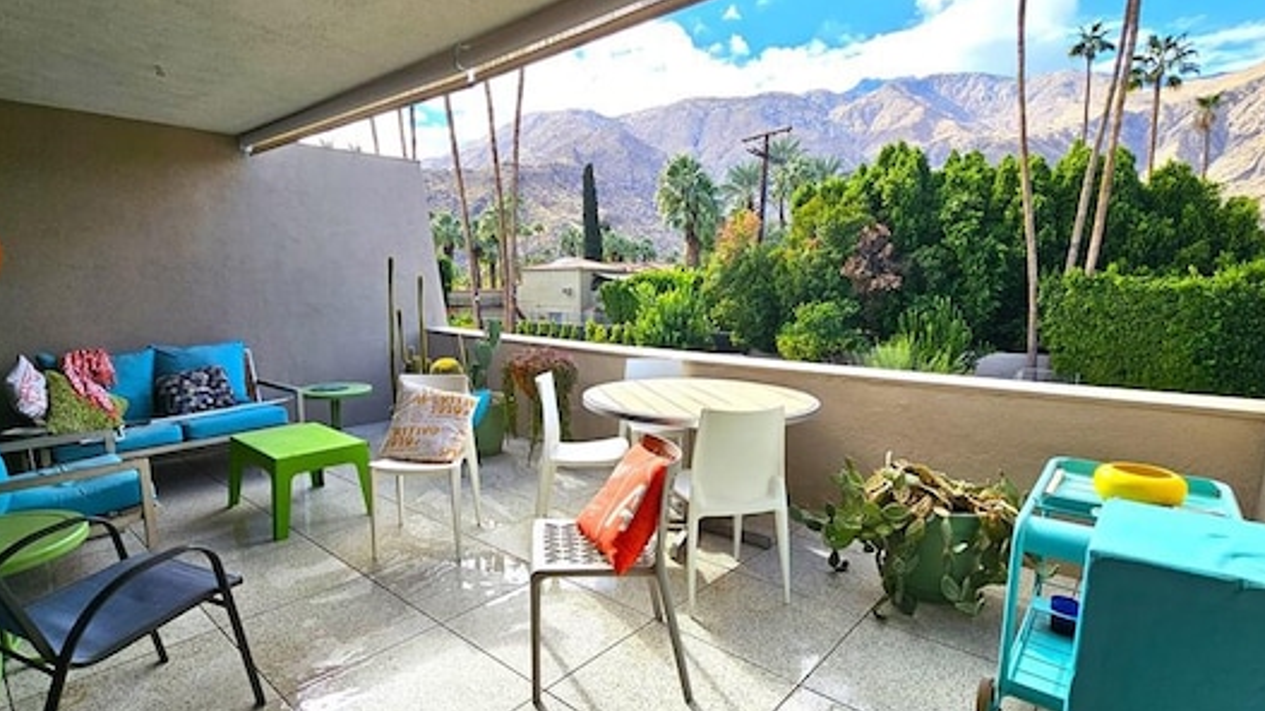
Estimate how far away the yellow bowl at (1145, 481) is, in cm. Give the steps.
Edge pixels: (1092, 478), (1187, 489)
Actual span: about 27.2 cm
Span in pixels = sqrt((1187 - 1092)^2 + (489 - 478)^2) = 96 px
Focal length: about 580 px
Depth = focal length * actual span / span in pixels = 580 * 27.2 / 96 = 164.3 cm
